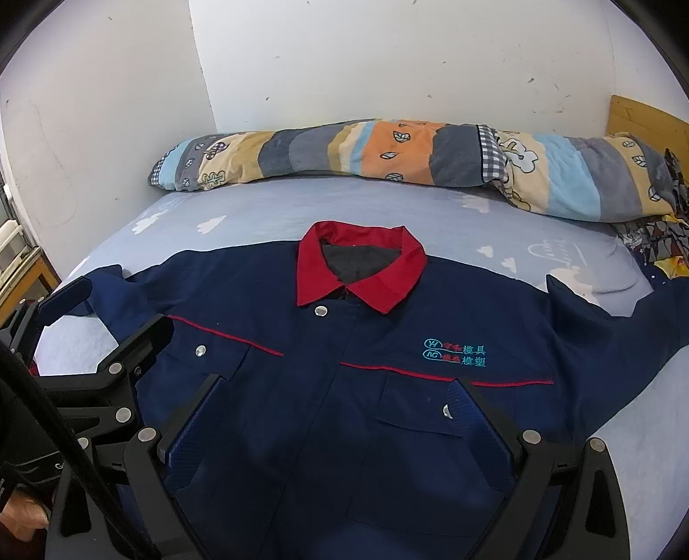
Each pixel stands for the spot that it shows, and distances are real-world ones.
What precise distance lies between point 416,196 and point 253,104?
101.0 centimetres

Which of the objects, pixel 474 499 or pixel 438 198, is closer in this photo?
pixel 474 499

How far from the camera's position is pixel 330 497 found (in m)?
0.153

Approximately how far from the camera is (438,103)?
816 millimetres

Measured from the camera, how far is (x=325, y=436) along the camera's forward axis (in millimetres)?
194

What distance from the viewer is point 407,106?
0.868m

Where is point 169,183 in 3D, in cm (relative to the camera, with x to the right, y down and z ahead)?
(-66.8, -38.5, 84.0)

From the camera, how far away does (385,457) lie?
176 millimetres

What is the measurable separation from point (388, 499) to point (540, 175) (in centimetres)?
57.1

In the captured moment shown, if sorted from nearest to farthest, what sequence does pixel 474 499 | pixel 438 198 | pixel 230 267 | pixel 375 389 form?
pixel 474 499, pixel 375 389, pixel 230 267, pixel 438 198

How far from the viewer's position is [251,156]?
0.697 metres

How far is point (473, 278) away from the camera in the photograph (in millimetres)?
312

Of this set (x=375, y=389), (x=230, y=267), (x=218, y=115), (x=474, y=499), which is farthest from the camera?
(x=218, y=115)

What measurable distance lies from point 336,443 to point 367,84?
3.663 feet

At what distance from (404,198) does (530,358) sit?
15.39 inches

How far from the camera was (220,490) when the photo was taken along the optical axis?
15.5 cm

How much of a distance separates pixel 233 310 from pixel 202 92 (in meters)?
1.341

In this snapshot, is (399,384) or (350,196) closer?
(399,384)

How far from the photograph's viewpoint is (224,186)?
79.4 cm

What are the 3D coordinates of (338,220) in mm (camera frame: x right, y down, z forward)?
(-11, -108, 481)

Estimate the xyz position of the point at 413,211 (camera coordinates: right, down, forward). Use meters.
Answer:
(0.126, -0.126, 0.474)

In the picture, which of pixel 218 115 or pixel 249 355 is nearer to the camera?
pixel 249 355

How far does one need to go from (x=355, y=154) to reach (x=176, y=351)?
1.755 ft
